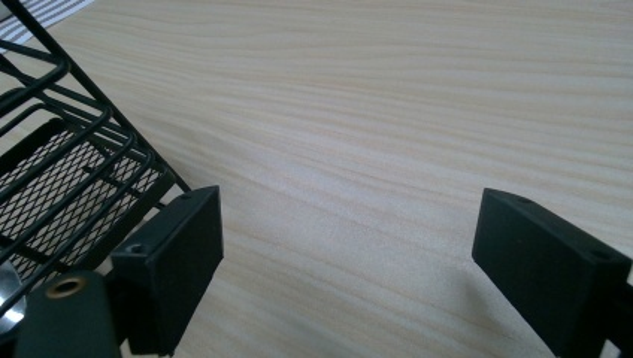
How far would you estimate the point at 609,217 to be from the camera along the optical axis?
0.11 meters

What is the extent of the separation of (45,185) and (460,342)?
0.653 feet

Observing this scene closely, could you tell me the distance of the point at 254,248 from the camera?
129 mm

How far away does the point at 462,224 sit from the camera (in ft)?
0.40

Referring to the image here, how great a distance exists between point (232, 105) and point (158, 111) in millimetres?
48

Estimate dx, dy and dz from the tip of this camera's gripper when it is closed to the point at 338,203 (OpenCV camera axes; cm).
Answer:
(0.0, 0.4, 2.3)

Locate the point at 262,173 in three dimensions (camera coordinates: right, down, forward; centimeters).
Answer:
(-2.5, -0.2, 15.2)

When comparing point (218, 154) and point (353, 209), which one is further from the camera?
point (218, 154)

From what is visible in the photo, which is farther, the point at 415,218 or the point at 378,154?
the point at 378,154

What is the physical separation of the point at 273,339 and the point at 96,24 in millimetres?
336

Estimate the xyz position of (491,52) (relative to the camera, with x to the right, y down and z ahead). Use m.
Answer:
(0.096, -0.069, 0.175)

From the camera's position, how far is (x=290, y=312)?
0.11 metres

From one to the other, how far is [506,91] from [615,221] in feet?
0.24

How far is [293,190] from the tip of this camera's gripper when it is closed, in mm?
36

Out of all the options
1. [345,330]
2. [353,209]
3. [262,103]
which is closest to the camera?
[345,330]

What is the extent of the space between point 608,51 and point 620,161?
7.4 centimetres

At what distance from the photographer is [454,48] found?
18.4cm

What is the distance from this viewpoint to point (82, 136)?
0.327 ft

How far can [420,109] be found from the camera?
159mm

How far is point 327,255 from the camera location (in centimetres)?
12.2

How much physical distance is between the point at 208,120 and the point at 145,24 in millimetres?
166

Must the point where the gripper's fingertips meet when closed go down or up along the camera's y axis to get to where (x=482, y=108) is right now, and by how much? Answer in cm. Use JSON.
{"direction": "up", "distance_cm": 4.0}

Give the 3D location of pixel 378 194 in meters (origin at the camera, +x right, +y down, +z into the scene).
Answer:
(0.026, 0.007, 0.134)

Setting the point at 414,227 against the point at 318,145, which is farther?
the point at 318,145

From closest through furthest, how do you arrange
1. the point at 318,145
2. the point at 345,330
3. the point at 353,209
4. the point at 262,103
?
the point at 345,330
the point at 353,209
the point at 318,145
the point at 262,103

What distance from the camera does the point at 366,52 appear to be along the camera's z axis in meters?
0.20

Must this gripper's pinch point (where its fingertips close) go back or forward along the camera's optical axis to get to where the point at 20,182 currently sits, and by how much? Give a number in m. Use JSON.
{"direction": "back", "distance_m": 0.021}
